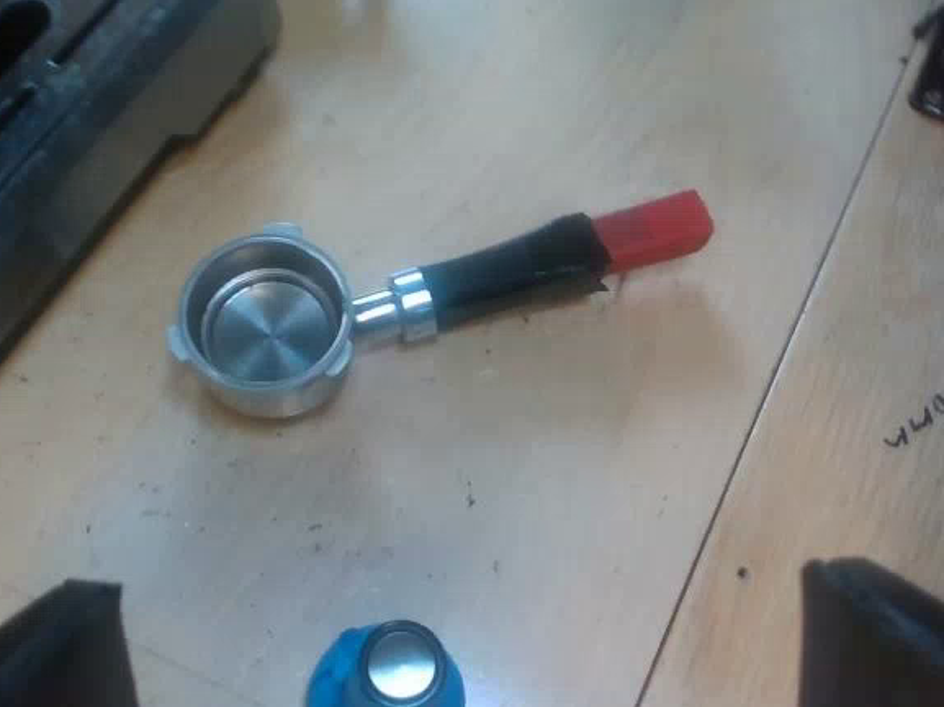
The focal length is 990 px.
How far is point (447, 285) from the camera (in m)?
0.368
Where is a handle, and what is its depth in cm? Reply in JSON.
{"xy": [494, 275], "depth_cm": 37.2}
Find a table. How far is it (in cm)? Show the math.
Location: (552, 521)
Edges: (117, 225), (724, 479)
Apparent size = √((724 − 117)² + (479 − 225)²) = 658 px
Actual size ≈ 25.3 cm
Depth = focal length × actual size / apparent size = 990 × 25.3 / 658 = 38.1 cm
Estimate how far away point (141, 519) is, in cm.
34.4
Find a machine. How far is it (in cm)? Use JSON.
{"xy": [28, 144], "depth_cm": 33.6}
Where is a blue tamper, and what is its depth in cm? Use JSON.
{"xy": [385, 701], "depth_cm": 26.1}
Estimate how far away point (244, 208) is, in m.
0.401
